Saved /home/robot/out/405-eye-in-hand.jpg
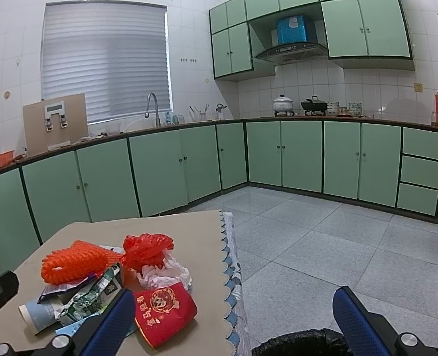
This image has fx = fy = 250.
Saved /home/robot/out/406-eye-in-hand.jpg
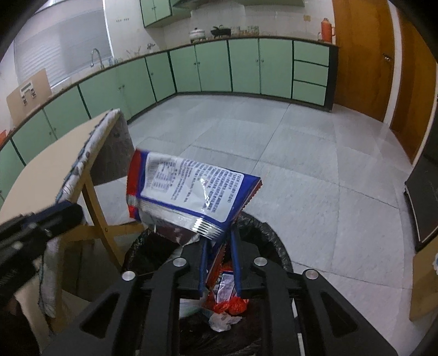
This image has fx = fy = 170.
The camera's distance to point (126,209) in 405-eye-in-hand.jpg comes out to 6 ft.
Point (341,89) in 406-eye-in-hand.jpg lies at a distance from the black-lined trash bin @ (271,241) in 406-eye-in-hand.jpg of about 8 ft.
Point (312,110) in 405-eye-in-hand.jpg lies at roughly 8 ft from the camera.
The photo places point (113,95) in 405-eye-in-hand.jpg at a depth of 7 ft.
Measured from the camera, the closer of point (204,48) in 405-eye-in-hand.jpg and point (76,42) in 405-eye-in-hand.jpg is point (76,42) in 405-eye-in-hand.jpg.
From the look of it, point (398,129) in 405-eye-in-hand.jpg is 5 ft from the camera.
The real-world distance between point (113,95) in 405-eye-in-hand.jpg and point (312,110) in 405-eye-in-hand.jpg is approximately 7 ft.
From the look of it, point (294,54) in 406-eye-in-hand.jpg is 4 ft from the camera.
